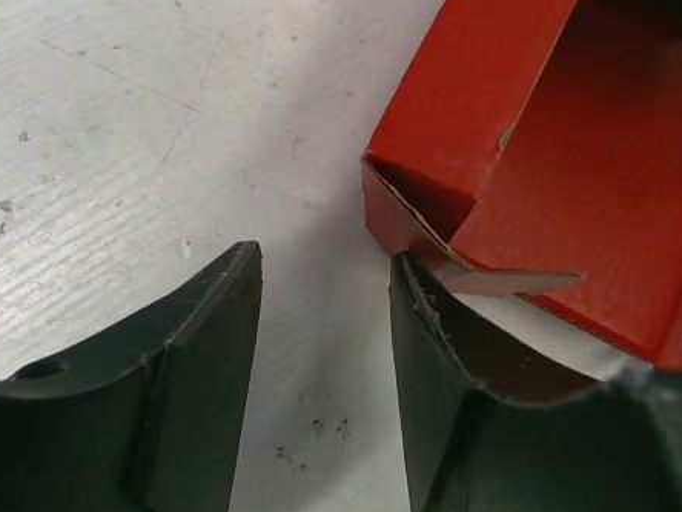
Find the left/right offset of the red box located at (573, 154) relative to the tips of the gripper. (Unit: millimetres)
=> It comes to 78 millimetres right.
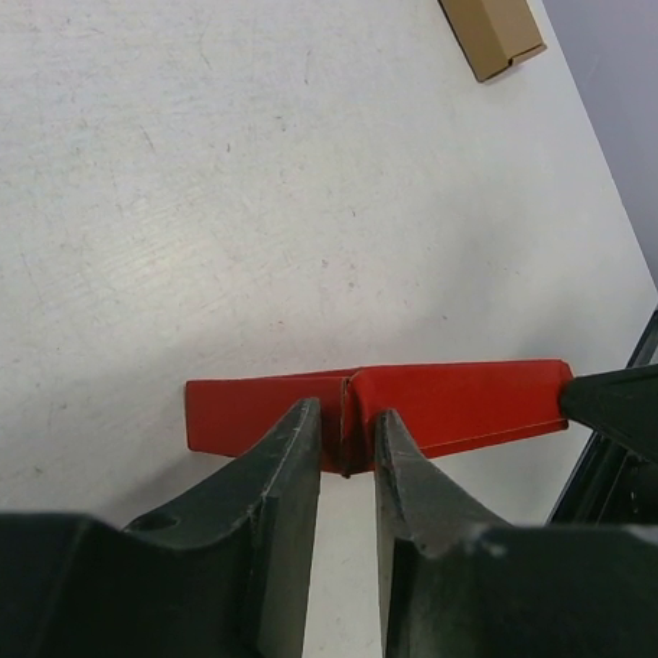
Find the left/right offset of the box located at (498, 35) relative to the tips of the gripper. (Unit: millimetres)
=> It comes to 91 millimetres right.
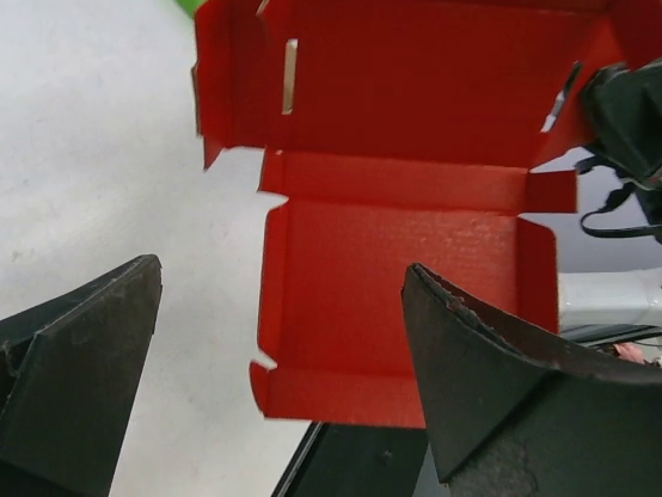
Find the left/right offset of the paper box located at (434, 63) relative to the tips of the gripper. (Unit: millimetres)
=> It comes to 63 millimetres right.
